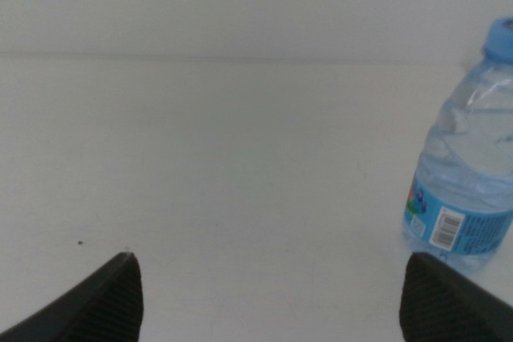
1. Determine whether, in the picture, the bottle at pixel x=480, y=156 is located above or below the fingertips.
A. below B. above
B
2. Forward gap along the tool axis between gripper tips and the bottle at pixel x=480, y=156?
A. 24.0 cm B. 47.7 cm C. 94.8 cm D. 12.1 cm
D
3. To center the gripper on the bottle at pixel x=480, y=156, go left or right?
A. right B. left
A
